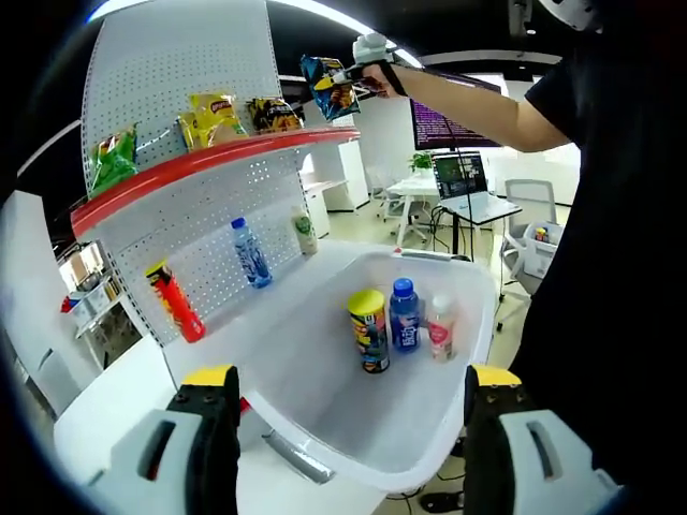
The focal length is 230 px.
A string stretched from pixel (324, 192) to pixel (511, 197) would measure 399 centimetres.
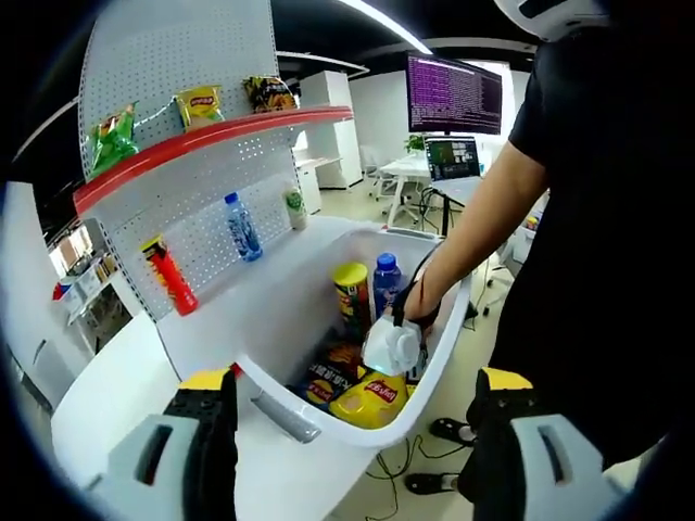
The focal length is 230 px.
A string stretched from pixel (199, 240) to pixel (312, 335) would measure 44 centimetres.
